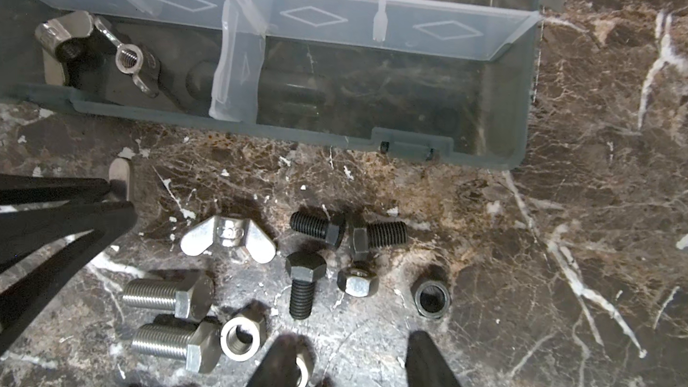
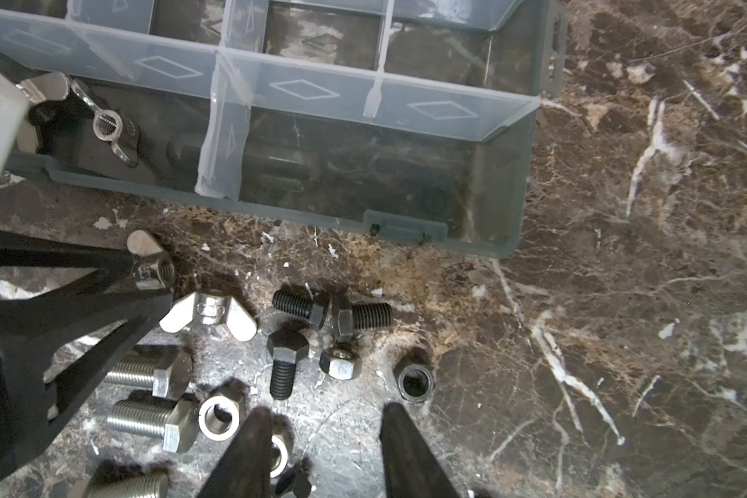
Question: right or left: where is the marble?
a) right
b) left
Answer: a

